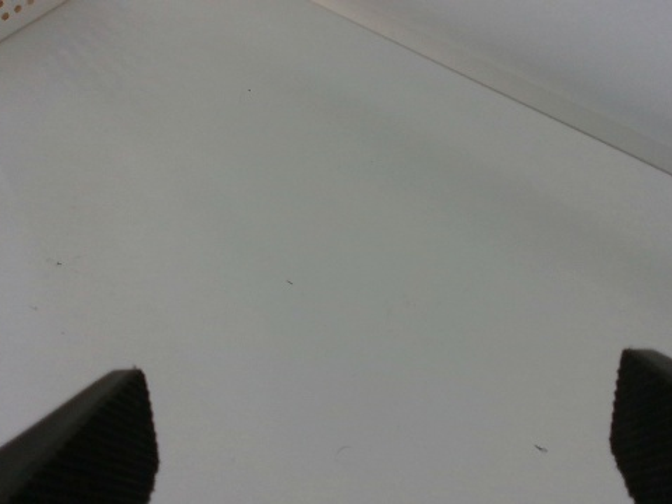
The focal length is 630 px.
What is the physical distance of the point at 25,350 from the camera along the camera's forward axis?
50.4 centimetres

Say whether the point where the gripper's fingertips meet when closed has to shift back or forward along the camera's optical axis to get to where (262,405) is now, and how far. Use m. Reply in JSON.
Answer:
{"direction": "forward", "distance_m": 0.370}

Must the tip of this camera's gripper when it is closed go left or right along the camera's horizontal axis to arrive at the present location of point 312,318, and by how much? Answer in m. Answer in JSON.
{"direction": "left", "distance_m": 0.029}

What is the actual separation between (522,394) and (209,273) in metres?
0.278

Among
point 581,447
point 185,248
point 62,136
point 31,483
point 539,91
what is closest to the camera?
point 31,483

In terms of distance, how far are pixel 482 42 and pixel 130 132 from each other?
0.386m

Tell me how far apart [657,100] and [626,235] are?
0.518 ft

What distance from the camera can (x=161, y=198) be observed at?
577mm

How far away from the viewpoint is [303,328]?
20.57 inches

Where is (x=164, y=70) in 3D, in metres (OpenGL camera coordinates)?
(-0.174, 0.184, -0.650)

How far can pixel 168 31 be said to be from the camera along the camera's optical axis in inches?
26.68

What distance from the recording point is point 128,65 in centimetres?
65.1

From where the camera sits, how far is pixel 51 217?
0.563 metres

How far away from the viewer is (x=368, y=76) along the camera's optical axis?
67.0 centimetres

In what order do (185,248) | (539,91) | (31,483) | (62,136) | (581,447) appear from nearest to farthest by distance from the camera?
(31,483)
(581,447)
(185,248)
(62,136)
(539,91)

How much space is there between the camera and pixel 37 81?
25.02 inches

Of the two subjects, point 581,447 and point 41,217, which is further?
point 41,217

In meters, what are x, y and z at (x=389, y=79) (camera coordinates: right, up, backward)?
(0.057, 0.183, -0.671)

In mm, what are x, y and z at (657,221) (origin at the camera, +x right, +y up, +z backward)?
(305, 29, -596)

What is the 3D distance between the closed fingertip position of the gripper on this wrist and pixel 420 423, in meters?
0.387

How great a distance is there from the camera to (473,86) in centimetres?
67.3

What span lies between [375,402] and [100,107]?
389 mm

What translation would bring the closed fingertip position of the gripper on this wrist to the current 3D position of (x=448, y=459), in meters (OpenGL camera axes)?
(0.075, -0.124, -0.357)

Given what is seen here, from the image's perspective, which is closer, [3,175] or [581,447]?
[581,447]

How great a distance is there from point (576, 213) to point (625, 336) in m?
0.126

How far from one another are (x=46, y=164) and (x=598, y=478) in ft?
1.770

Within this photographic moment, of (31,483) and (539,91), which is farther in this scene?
(539,91)
